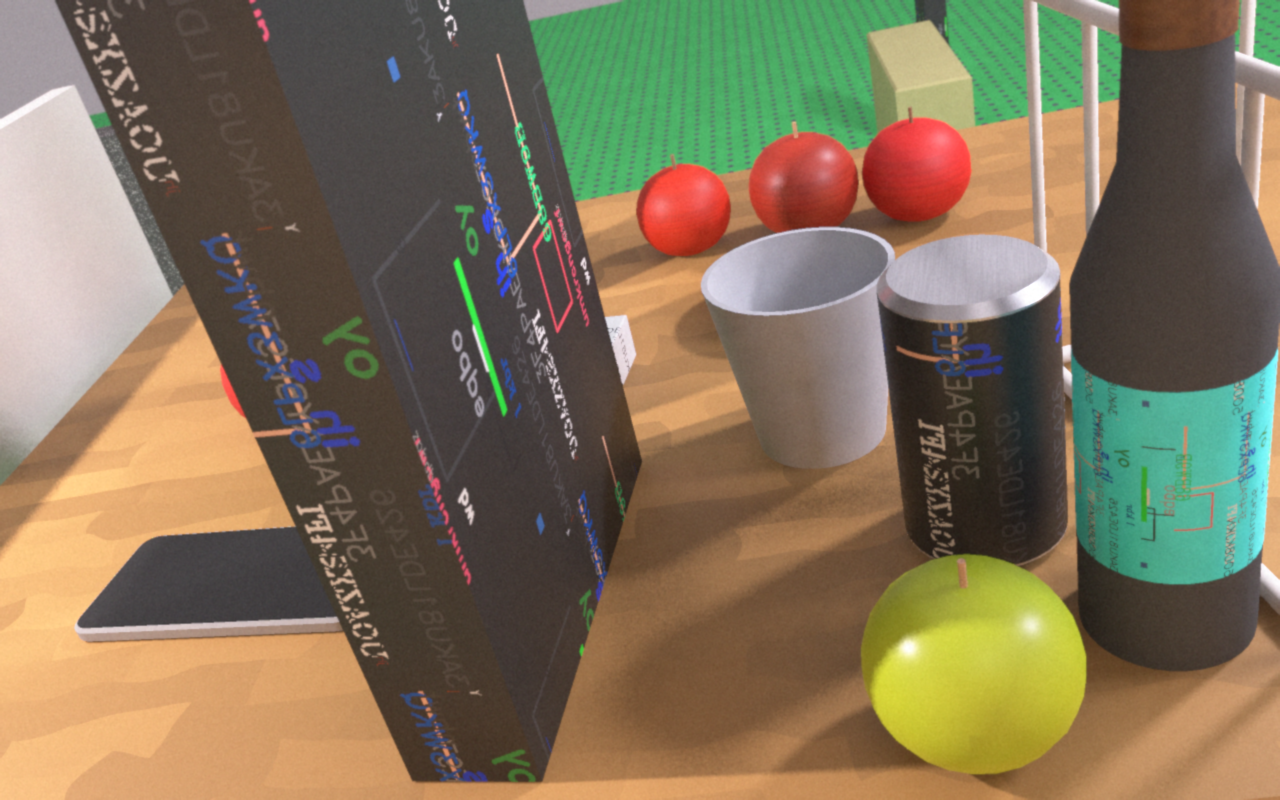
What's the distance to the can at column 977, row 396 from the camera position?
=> around 0.415 meters
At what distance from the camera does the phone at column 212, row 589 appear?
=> around 0.555 meters
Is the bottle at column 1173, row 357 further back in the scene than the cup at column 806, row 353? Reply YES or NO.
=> NO
